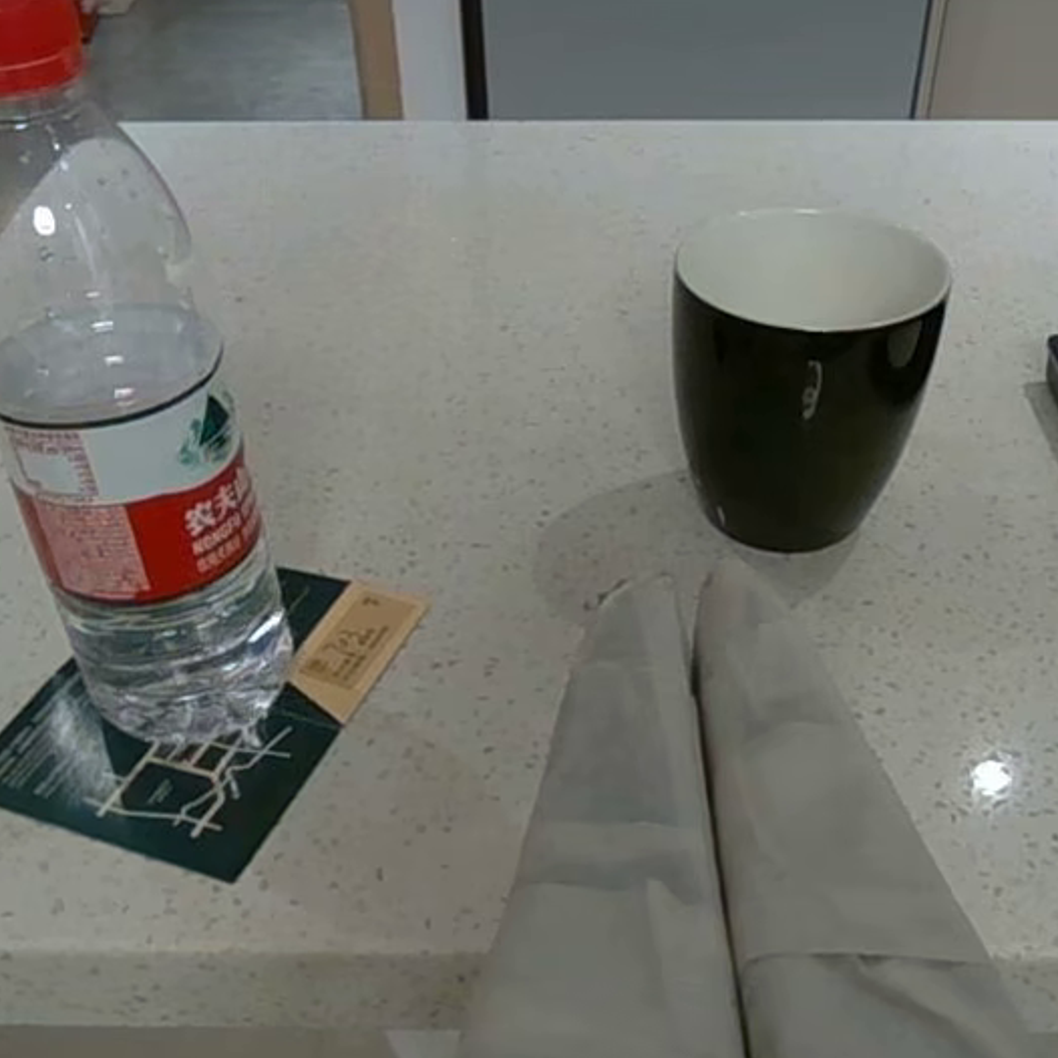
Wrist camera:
Query: If the mug were pushed to the left in the image, would it end up nearer the photo's centre?
Result: Yes
Query: Is it wrong to say the mug isn't to the left of the bottle @ (87, 336)?
Result: No
Query: Would the bottle @ (87, 336) need a longer hook than the mug to pull it in to the camera?
Result: No
